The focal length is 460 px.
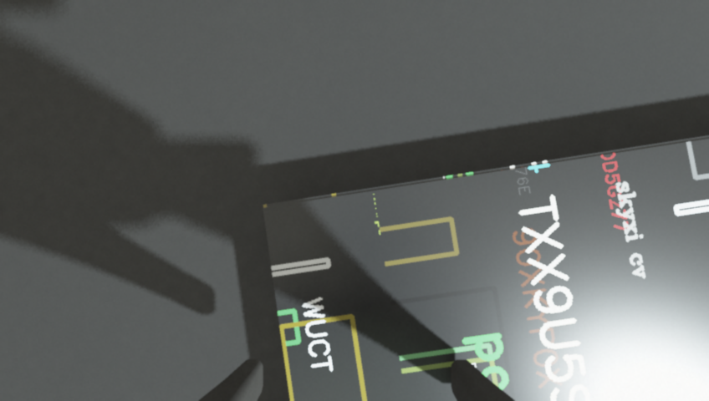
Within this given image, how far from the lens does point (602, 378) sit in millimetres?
133

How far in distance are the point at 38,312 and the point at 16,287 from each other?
1.3 centimetres

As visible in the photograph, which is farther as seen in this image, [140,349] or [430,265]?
[140,349]

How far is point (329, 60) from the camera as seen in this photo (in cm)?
17.1

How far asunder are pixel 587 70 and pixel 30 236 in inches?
8.41

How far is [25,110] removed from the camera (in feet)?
0.573

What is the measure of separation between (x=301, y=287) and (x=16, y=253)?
115 millimetres

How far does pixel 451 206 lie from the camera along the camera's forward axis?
0.451 feet

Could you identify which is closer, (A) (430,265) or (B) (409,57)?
(A) (430,265)

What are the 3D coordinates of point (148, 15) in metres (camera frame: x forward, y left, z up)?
(0.175, 0.078, 0.070)

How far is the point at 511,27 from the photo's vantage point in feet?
0.555

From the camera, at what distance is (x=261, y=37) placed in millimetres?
173

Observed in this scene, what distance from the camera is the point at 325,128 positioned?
0.170 meters

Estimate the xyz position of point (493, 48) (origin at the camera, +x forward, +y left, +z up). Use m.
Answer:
(0.169, -0.051, 0.055)

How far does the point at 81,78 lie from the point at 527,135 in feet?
0.549

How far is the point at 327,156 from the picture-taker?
0.169 meters

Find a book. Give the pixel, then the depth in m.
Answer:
(503, 281), 0.136 m
